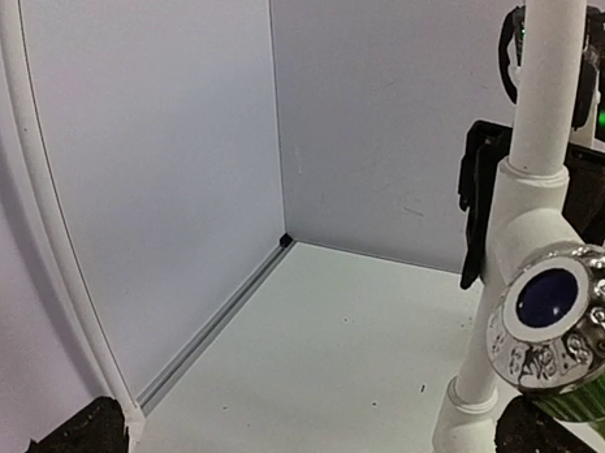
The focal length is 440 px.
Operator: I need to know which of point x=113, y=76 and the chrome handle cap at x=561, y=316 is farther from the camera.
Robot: point x=113, y=76
